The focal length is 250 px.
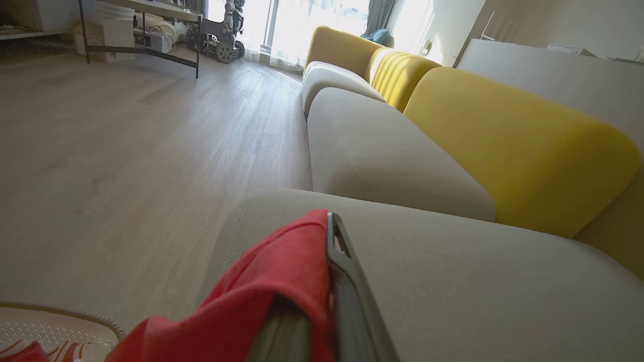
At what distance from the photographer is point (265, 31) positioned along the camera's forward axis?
353.3 cm

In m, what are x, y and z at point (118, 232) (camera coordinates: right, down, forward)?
(-0.605, 0.088, 0.728)

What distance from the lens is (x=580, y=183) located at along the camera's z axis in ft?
2.50

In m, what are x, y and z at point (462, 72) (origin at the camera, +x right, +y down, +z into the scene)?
(0.768, -0.718, 1.353)

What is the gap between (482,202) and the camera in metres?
0.83

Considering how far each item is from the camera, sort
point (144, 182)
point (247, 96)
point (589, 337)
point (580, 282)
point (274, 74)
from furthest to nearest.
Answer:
1. point (274, 74)
2. point (247, 96)
3. point (144, 182)
4. point (580, 282)
5. point (589, 337)

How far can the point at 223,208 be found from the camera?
37.21 inches

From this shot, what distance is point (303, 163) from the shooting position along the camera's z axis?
145.8 cm

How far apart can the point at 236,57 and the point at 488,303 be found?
3.91 meters

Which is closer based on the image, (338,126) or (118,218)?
(118,218)

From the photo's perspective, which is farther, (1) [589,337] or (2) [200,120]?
(2) [200,120]

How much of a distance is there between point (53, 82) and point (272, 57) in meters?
2.88

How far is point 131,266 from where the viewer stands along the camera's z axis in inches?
25.95

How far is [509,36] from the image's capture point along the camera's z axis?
1680mm

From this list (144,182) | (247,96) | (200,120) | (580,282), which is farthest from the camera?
(247,96)

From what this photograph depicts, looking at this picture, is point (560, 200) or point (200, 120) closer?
point (560, 200)

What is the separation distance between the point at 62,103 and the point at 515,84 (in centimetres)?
237.5

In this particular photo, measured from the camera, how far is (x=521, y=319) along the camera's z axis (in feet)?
1.22

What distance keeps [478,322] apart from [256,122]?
5.632 ft

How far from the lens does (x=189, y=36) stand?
3106 mm

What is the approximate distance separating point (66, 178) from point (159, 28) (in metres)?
2.53

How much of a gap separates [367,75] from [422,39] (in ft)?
2.02

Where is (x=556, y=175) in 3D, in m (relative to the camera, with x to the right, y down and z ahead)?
(0.743, -0.087, 0.770)
